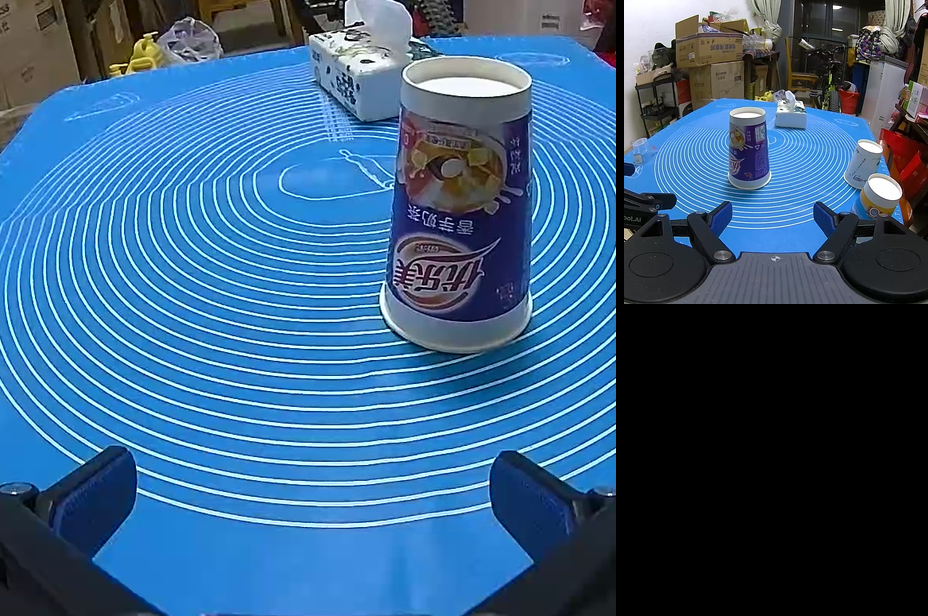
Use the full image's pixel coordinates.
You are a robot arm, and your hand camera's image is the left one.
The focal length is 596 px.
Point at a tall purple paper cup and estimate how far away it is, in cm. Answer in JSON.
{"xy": [460, 209], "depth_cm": 23.6}
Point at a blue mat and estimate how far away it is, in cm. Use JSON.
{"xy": [196, 288], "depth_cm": 33.4}
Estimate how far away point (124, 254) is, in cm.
37.1
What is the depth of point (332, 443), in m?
0.247
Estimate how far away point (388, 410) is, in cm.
25.7
